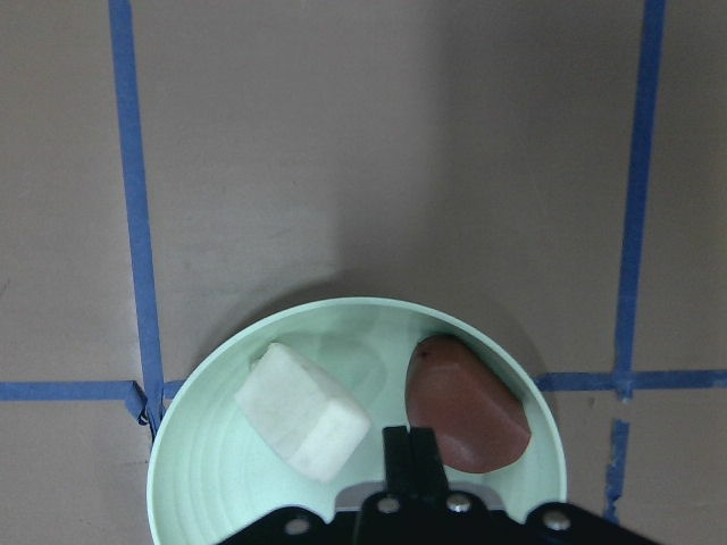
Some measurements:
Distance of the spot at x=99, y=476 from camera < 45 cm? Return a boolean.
True
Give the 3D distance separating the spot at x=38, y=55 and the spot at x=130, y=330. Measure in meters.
Approx. 0.133 m
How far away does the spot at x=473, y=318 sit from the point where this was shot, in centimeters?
Approx. 26.4 cm
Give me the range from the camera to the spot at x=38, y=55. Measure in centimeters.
Approx. 23.6 cm
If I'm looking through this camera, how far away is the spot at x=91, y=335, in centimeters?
Approx. 26.0 cm
